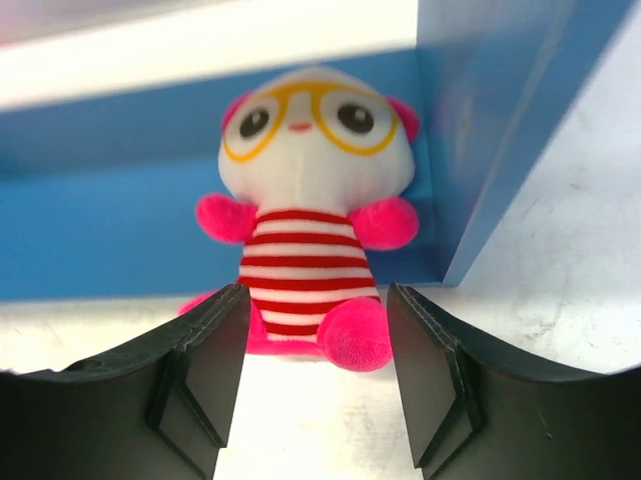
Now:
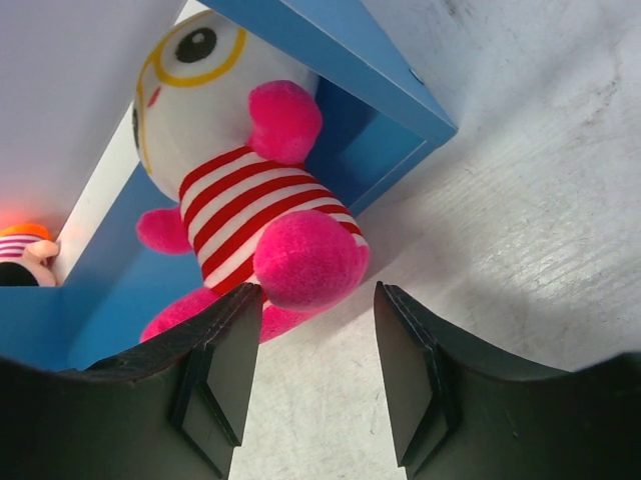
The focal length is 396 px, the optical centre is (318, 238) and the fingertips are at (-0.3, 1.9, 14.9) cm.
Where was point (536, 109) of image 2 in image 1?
[507, 308]
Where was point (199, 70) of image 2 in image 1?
[348, 139]
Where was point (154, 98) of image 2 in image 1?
[301, 128]
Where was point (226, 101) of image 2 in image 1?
[353, 176]
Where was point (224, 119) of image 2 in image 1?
[344, 188]
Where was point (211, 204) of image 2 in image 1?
[300, 247]
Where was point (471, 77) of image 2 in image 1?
[483, 258]
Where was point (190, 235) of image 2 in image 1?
[258, 251]
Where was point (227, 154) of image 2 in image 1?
[333, 216]
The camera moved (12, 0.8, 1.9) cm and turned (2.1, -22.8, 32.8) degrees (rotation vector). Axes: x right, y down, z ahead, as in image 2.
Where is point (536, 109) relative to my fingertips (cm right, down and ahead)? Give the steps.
Same point in image 1: (507, 308)
Lens distortion: small
With the camera's turn undone = (507, 308) rotated by (-2.1, 22.8, -32.8) degrees = (772, 139)
Shift in x = 772 - 536 = 236 px
Pixels from centre = 772 - 318 = 454 px
Depth = (focal length * move right - pixels from centre * move ahead) / shift = (396 * 12 - 454 * 1.9) / 236 = (4752 - 862.6) / 236 = 3889.4 / 236 = 16.5 cm
Right of the camera ~ 9.2 cm
Down from the camera ~ -5.5 cm
From the fingertips = (right, down, depth) - fingertips = (9.2, -5.5, 16.5) - (-0.3, 1.9, 14.9) = (9.5, -7.4, 1.6) cm
Between the fingers? no
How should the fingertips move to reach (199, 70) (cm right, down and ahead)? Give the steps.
Same point in image 1: (348, 139)
Lens distortion: small
With the camera's turn undone = (348, 139) rotated by (-2.1, 22.8, -32.8) degrees = (447, 99)
Shift in x = 447 - 199 = 248 px
Pixels from centre = 447 - 318 = 129 px
Depth = (focal length * move right - pixels from centre * move ahead) / shift = (396 * 12 - 129 * 1.9) / 248 = (4752 - 245.1) / 248 = 4506.9 / 248 = 18.2 cm
Right of the camera = (x - centre x) * depth / focal length = (199 - 318) * 18.2 / 396 = -5.5 cm
Down from the camera = (y - centre y) * depth / focal length = (70 - 238) * 18.2 / 396 = -7.7 cm
From the fingertips = (right, down, depth) - fingertips = (-5.5, -7.7, 18.2) - (-0.3, 1.9, 14.9) = (-5.2, -9.6, 3.3) cm
Between the fingers? no
